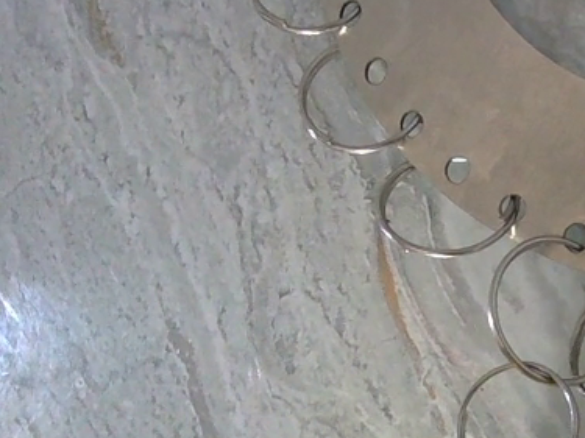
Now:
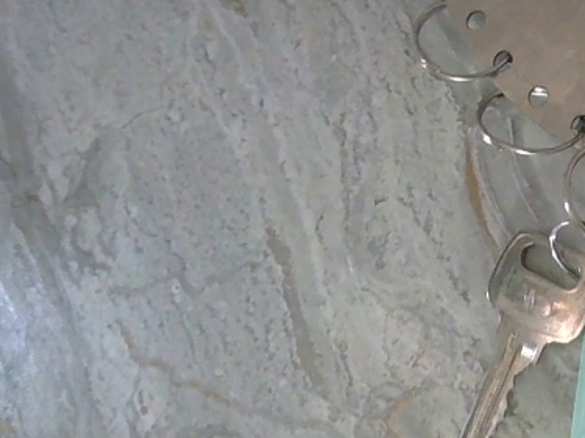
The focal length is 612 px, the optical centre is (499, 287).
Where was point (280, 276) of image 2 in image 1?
[184, 376]
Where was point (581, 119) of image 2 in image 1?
[511, 199]
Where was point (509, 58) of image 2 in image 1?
[419, 120]
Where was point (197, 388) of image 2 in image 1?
out of view
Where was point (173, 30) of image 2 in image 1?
[48, 82]
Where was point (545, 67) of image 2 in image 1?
[463, 132]
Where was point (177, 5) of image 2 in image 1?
[48, 52]
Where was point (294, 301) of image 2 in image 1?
[201, 405]
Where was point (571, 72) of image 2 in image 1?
[496, 139]
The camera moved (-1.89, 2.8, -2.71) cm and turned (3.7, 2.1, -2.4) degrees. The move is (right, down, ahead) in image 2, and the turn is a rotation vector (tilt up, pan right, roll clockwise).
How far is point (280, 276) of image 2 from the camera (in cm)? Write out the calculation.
Same point in image 1: (184, 376)
Lens distortion: small
With the camera's turn undone = (184, 376) rotated by (-3.7, -2.1, 2.4) degrees = (147, 405)
Disparity in x = 147 - 280 = -133 px
Pixels from centre = 147 - 499 = -352 px
Depth = (focal length · move right - pixels from centre · move ahead) / disparity = (612 · (-1.89) - (-352) · (-2.71)) / (-133) = (-1156.68 - 953.92) / (-133) = -2110.6 / (-133) = 15.9 cm
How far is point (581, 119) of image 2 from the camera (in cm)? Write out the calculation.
Same point in image 1: (511, 199)
Lens distortion: small
With the camera's turn undone = (511, 199) rotated by (-3.7, -2.1, 2.4) degrees = (491, 239)
Disparity in y = 239 - 119 = 120 px
Pixels from centre = 239 - 287 = -48 px
Depth = (focal length · move down - pixels from centre · move ahead) / disparity = (612 · 2.8 - (-48) · (-2.71)) / 120 = (1713.6 - 130.08) / 120 = 1583.52 / 120 = 13.2 cm
